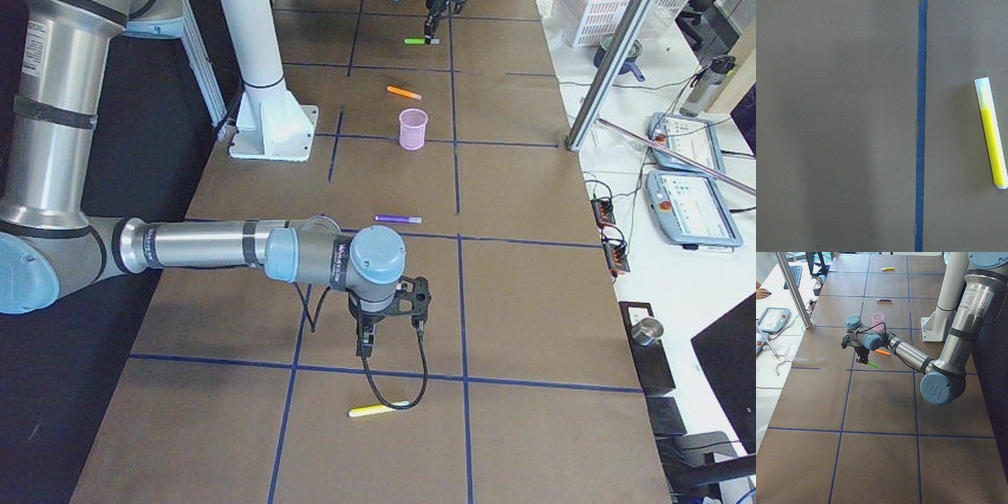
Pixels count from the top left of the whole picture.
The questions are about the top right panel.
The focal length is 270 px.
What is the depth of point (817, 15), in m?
0.33
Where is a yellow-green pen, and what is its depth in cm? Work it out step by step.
Pixel: (992, 134)
Endpoints: (981, 78), (1002, 188)
Size in pixels = √((1002 - 981)² + (188 - 78)²) = 112 px
Actual size ≈ 13.3 cm
Depth = focal length × actual size / size in pixels = 270 × 13.3 / 112 = 32.1 cm
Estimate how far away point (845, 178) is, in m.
0.35
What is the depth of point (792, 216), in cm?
35.8
